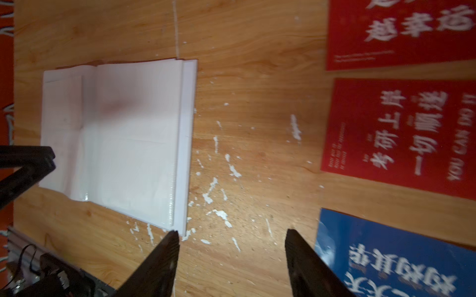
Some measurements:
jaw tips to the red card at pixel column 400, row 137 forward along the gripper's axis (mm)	80
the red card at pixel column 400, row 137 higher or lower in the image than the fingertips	higher
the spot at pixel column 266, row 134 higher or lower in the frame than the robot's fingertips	higher
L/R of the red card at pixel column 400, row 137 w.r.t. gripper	right
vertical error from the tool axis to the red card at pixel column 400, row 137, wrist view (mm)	24 up
